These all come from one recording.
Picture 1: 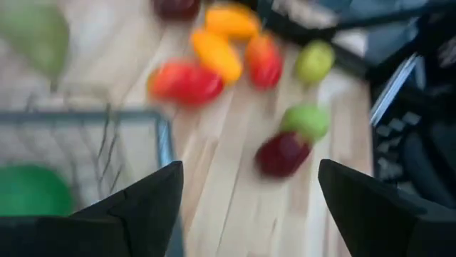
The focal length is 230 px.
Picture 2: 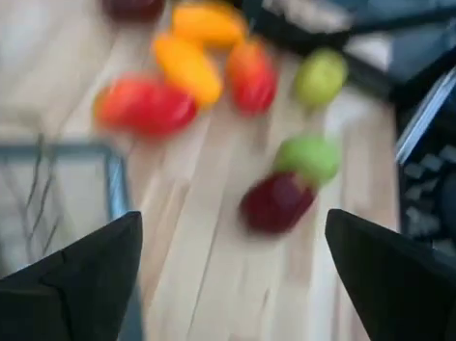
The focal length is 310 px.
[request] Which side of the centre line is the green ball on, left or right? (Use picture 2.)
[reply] right
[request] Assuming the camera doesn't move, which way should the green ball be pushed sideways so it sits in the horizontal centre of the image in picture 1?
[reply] left
